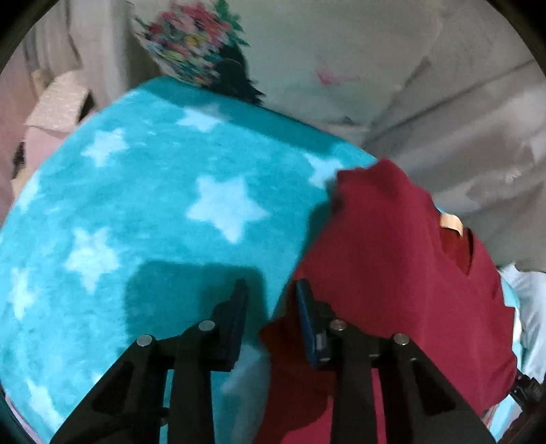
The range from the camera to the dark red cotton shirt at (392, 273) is 0.101 m.
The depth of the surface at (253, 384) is 0.104 m.
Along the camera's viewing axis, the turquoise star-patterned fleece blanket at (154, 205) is 0.139 m out.
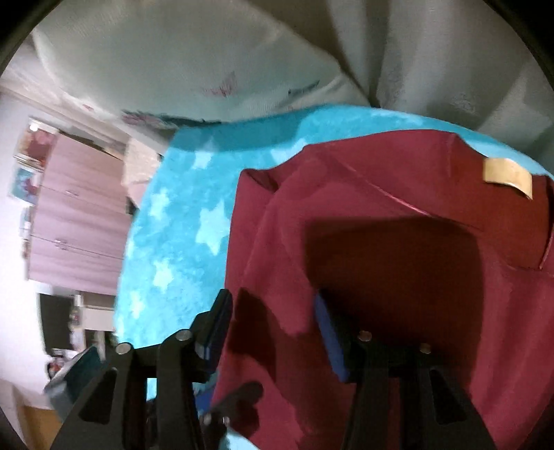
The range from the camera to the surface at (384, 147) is 0.128 m.
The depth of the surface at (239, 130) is 0.250 m.
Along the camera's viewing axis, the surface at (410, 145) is 0.120 m out.
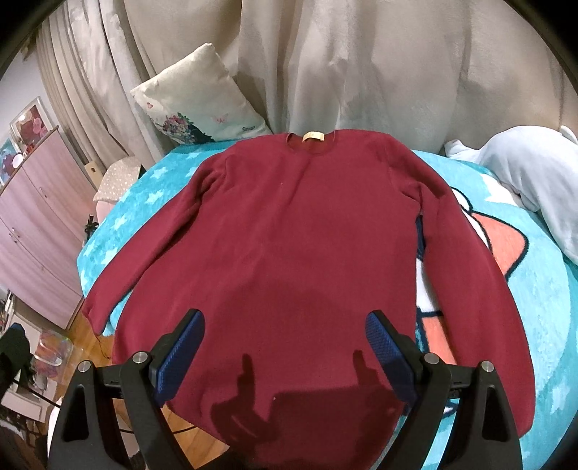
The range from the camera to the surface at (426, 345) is 0.167 m.
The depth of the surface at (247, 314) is 0.216 m.
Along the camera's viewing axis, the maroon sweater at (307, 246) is 0.253 m out.
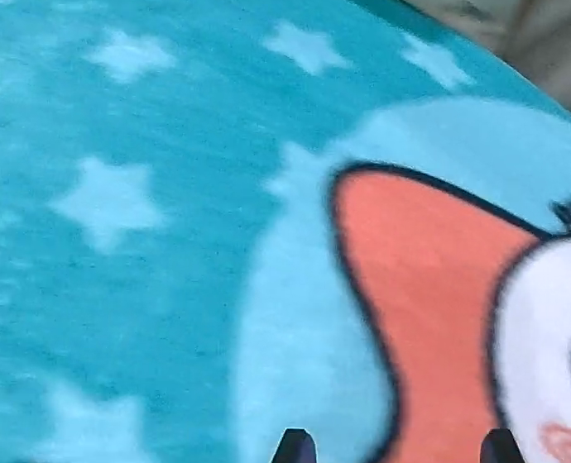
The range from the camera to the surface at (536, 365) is 0.230 m.
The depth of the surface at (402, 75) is 0.344 m.
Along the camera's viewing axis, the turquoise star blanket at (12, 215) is 0.220 m out.
